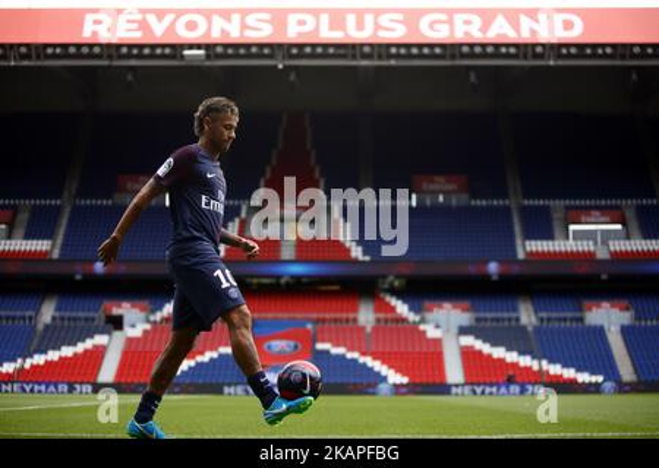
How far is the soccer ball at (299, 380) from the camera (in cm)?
511.7
